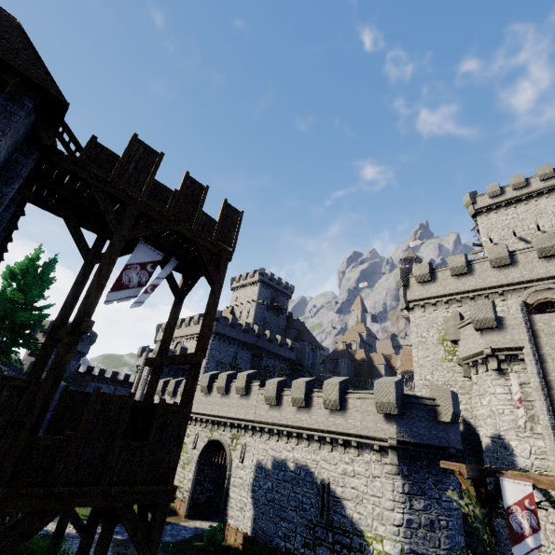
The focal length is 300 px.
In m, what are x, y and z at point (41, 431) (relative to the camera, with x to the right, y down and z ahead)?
(-27.94, 18.15, 35.92)

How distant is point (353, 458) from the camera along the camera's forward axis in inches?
752

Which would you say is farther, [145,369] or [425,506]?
[145,369]

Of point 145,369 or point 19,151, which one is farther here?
point 145,369

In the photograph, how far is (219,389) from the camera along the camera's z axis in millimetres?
29725

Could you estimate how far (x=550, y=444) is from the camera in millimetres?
15794

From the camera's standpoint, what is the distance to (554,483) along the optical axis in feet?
30.2

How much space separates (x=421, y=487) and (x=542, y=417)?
7.68 m

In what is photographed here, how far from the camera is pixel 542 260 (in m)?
22.2

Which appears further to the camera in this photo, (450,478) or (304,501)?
(304,501)

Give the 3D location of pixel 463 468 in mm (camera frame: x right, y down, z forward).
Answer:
(5834, 6002, 9481)

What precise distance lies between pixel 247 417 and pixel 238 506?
245 inches

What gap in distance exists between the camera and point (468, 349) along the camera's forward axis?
21378 millimetres

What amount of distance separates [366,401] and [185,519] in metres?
20.6

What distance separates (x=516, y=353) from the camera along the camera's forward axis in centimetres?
1841

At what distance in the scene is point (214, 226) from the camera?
39.5 feet

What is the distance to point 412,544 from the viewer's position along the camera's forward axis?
1580 cm

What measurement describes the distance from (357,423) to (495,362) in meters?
9.59

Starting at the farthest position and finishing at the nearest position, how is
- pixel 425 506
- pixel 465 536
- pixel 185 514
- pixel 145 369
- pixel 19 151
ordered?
pixel 145 369 > pixel 185 514 > pixel 465 536 > pixel 425 506 > pixel 19 151

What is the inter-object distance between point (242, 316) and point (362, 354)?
29.4 meters

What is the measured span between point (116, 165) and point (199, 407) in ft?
91.7

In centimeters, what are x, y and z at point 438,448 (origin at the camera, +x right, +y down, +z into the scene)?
(931, 983, 1739)

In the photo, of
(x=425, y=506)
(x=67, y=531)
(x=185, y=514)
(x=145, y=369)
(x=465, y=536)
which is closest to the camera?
(x=425, y=506)
